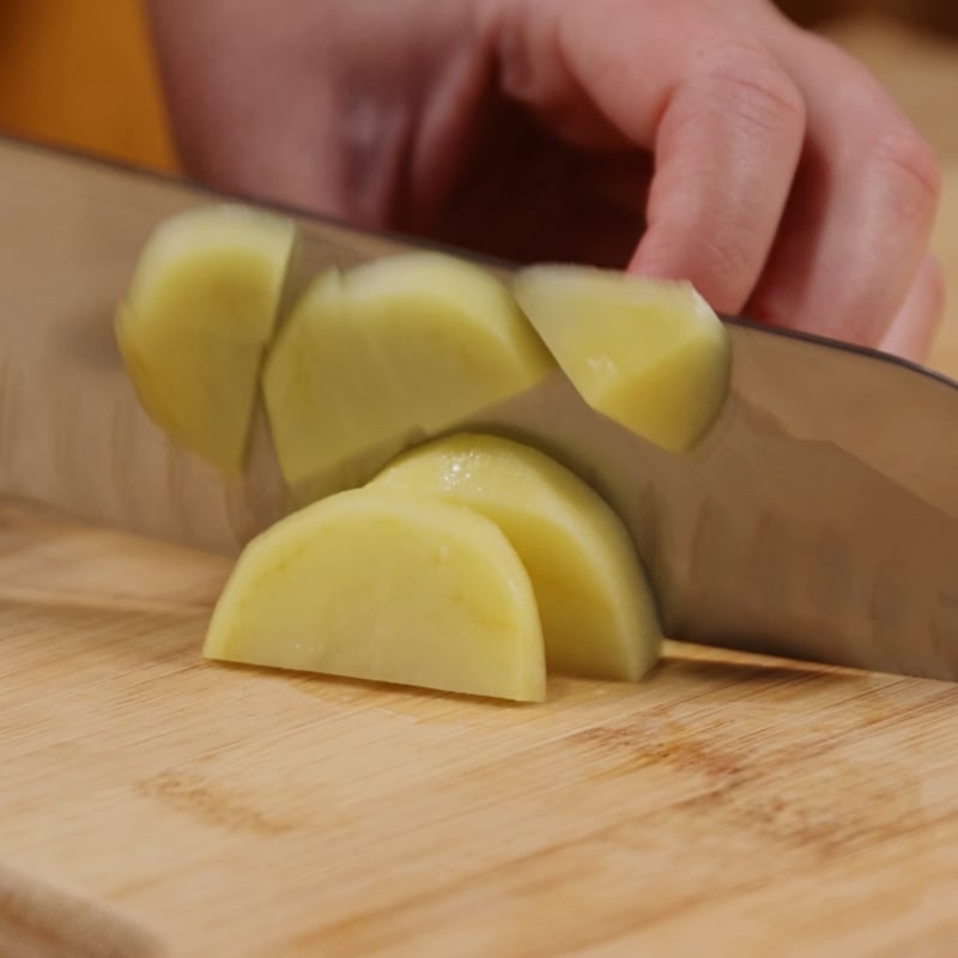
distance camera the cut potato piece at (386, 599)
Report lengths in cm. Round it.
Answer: Maybe 35 cm.
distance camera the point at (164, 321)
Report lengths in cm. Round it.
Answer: Maybe 37 cm.
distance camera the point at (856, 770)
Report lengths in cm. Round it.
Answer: Maybe 33 cm.
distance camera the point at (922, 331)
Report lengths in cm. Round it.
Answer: Maybe 46 cm.
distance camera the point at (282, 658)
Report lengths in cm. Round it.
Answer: Maybe 35 cm.
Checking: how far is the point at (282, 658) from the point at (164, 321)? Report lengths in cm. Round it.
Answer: My estimate is 6 cm.
